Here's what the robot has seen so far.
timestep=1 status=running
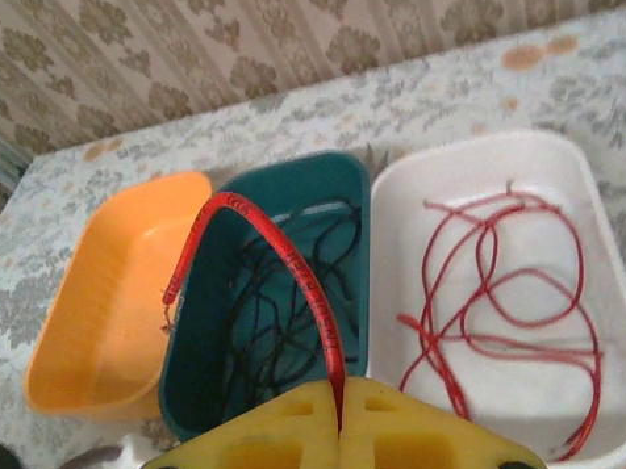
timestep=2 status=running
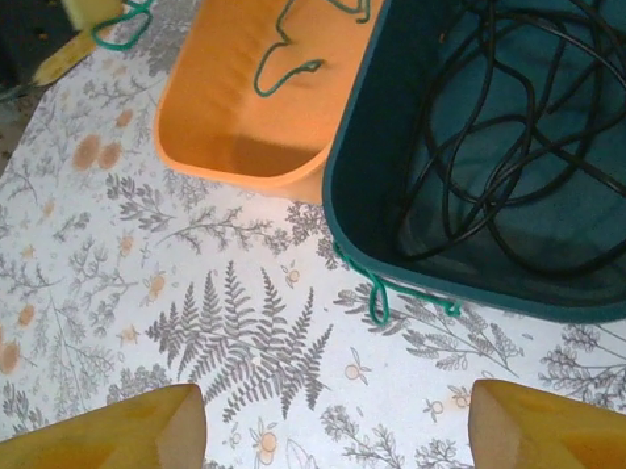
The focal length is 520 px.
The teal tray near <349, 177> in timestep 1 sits 0.460 meters from the camera.
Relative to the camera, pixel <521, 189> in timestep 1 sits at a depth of 0.420 meters.
